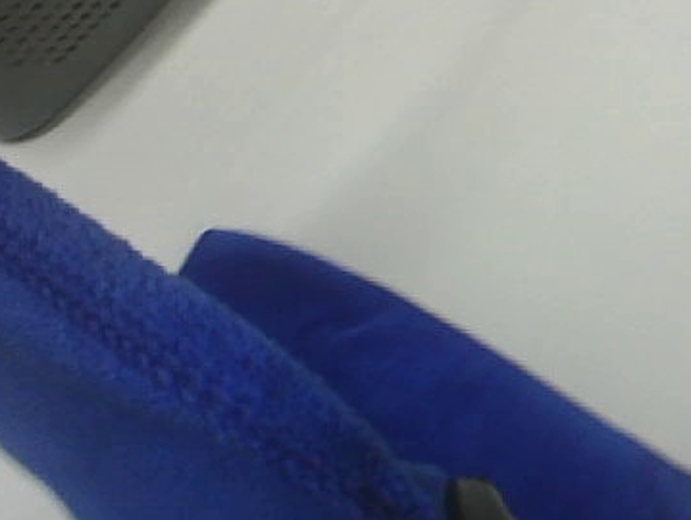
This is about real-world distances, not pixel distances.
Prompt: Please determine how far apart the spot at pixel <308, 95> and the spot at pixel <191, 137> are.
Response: 8.0 cm

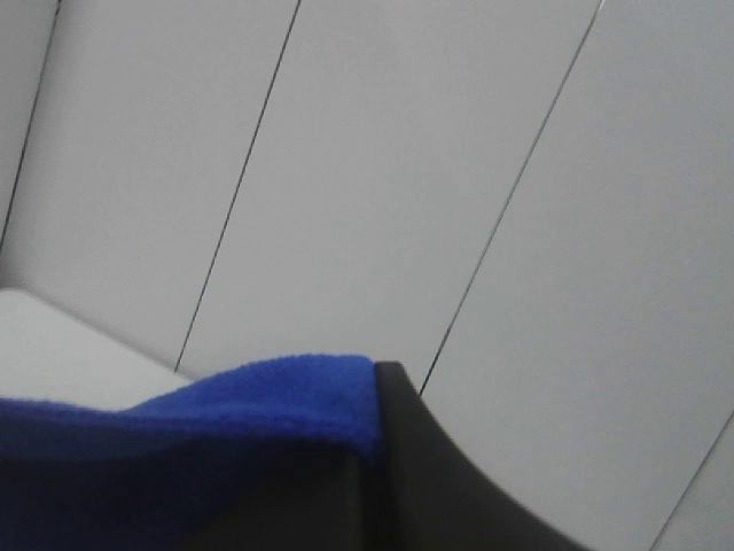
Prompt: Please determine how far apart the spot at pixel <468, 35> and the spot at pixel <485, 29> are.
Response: 1.8 cm

